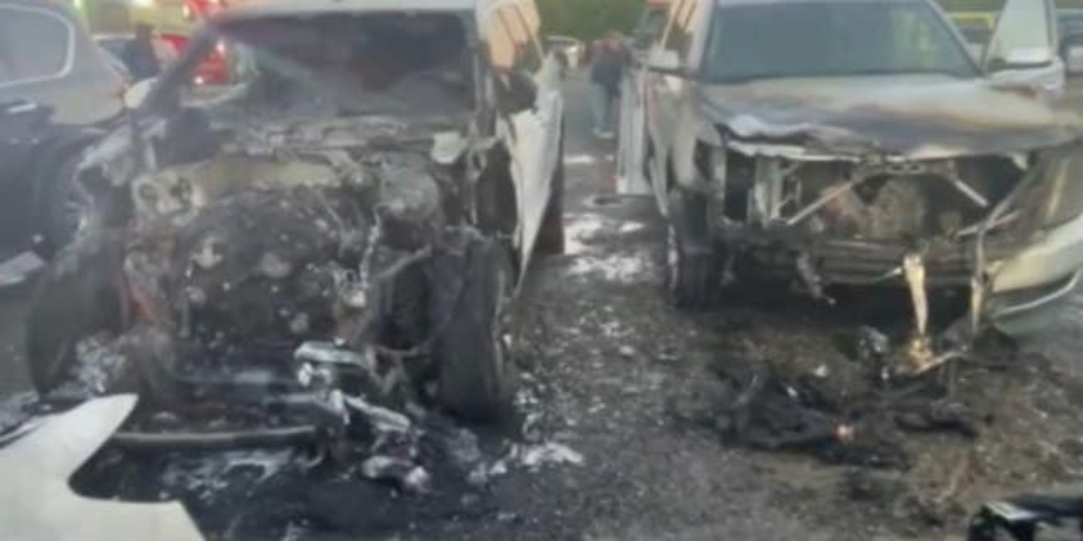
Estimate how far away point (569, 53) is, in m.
9.102
